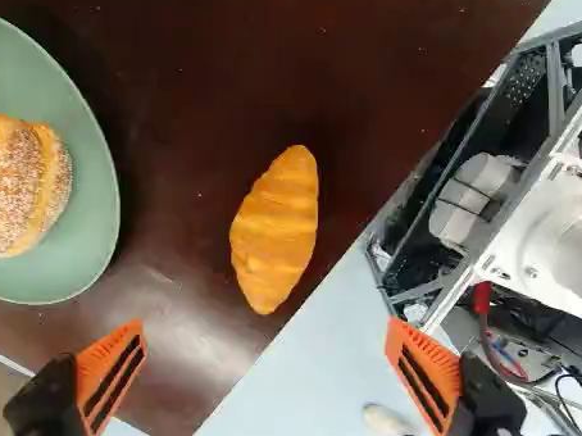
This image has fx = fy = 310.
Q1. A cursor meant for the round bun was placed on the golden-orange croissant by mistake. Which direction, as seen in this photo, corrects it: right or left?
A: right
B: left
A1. B: left

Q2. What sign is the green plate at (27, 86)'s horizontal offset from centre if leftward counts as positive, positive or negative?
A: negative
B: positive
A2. B: positive

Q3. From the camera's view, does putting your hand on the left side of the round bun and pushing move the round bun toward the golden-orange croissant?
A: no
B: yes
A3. B: yes

